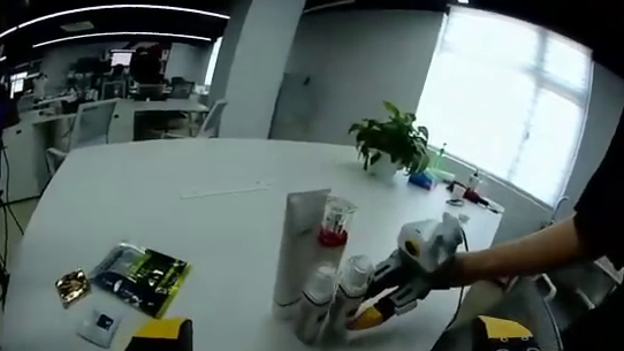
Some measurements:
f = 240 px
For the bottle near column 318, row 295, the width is 3.2 centimetres.
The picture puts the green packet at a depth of 27.4 centimetres.
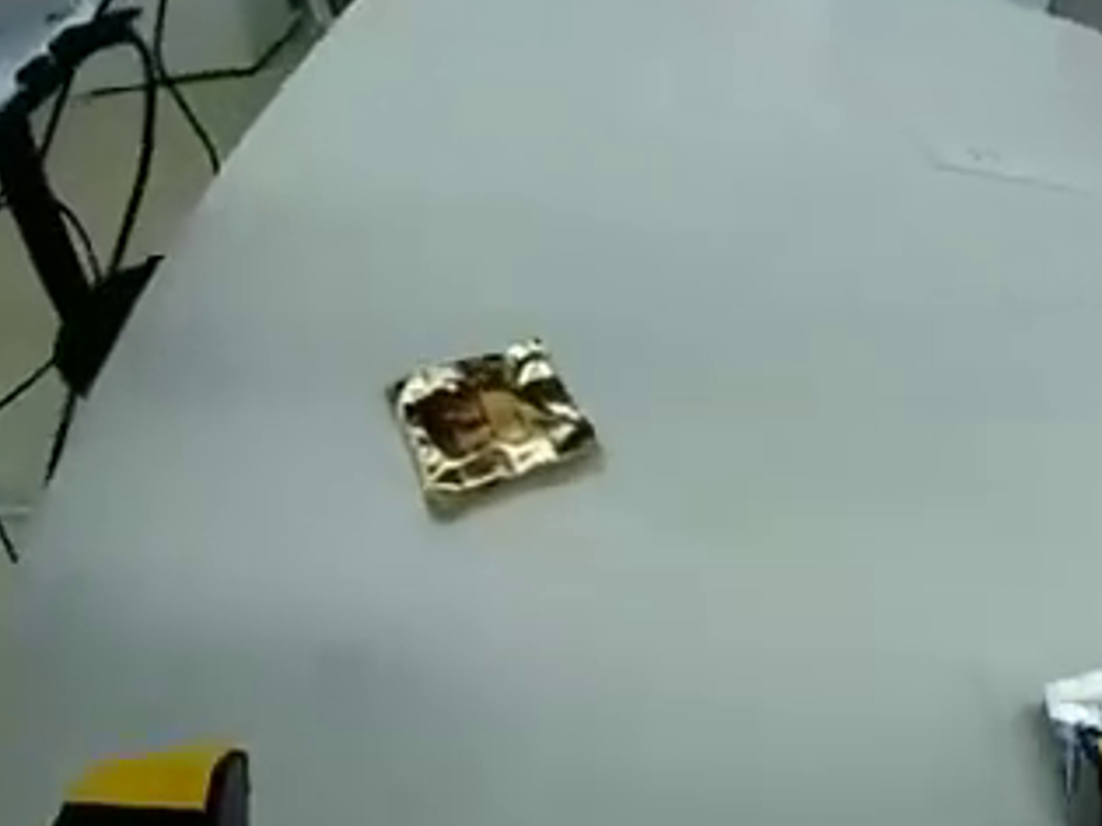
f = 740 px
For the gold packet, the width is 6.2 centimetres.
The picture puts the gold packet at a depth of 26.0 centimetres.
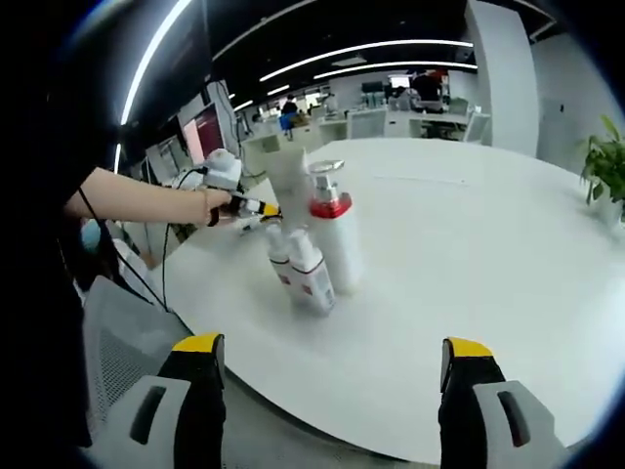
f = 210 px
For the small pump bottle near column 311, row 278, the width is 3.7 centimetres.
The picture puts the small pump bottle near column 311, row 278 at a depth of 21.0 centimetres.
